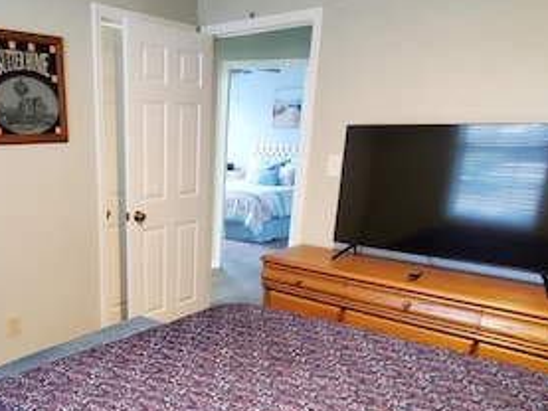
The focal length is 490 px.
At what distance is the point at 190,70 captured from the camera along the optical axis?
3.45 metres

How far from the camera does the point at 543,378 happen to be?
1.61 metres

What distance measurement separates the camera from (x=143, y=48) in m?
3.08

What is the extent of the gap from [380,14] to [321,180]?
882 mm

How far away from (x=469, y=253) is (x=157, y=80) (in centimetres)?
203

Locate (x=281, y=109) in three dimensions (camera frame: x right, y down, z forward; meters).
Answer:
(-0.01, -1.32, 7.91)

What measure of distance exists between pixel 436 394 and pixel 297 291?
1.41 metres

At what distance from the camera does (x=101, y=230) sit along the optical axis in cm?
294

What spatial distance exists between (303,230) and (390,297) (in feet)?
2.87

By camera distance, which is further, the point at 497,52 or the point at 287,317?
the point at 497,52

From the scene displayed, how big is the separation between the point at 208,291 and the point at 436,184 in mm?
1850

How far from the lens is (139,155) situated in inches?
121

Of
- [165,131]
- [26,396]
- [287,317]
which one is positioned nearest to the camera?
[26,396]

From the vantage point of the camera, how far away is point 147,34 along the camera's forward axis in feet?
10.2

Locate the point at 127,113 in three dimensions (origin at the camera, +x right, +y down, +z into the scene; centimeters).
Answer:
(-90, -53, 299)

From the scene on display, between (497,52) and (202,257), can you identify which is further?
(202,257)

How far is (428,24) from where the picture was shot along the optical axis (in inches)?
114

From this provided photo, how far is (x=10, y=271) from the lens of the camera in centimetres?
244

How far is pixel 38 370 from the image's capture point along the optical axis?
1.32 m

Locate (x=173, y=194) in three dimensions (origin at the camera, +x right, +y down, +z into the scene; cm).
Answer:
(-72, -6, 337)

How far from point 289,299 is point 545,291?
1165 millimetres

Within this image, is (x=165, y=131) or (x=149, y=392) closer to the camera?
(x=149, y=392)

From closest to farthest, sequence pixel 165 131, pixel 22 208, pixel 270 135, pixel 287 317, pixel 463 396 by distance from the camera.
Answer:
pixel 463 396, pixel 287 317, pixel 22 208, pixel 165 131, pixel 270 135
